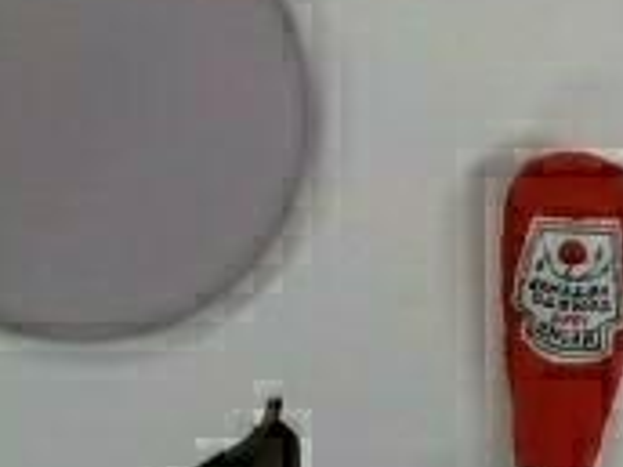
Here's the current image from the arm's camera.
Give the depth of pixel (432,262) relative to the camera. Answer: Relative to the camera, pixel (432,262) sits at a depth of 57.6 cm.
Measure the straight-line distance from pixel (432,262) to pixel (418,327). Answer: Pixel (418,327) lies at a distance from pixel (432,262) of about 3.5 cm.
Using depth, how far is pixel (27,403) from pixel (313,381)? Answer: Taking depth into account, pixel (27,403) and pixel (313,381) are 14.7 cm apart.
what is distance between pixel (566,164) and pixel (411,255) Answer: The distance of pixel (566,164) from pixel (411,255) is about 9.1 cm.
